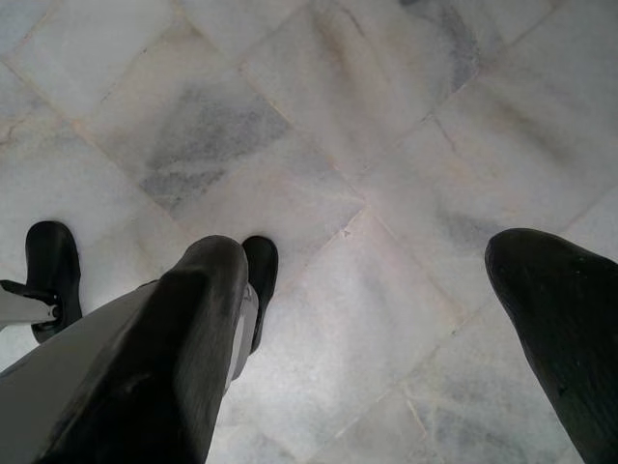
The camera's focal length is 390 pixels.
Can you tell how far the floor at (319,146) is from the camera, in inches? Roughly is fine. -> Somewhere near 26 inches.
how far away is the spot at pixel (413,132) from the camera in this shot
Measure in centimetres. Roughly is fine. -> It's about 67 centimetres away.
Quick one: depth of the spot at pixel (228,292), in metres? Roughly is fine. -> Close to 0.09 metres.
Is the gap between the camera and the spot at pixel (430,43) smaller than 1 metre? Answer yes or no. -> Yes.
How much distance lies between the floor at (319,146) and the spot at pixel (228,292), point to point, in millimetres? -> Just about 586 millimetres.
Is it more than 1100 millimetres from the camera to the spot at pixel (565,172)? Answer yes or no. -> No.
